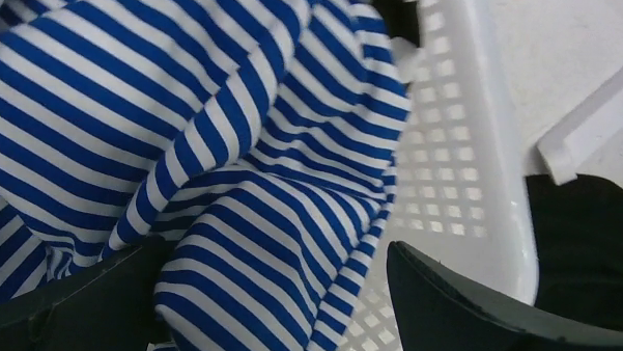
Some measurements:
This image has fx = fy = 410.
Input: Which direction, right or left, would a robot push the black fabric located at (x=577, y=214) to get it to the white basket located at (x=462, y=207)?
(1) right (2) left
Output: 2
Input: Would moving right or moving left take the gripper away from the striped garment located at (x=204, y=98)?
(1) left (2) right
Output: 2
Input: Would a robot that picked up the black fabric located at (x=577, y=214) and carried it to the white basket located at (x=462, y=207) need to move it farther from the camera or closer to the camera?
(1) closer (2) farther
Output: 1
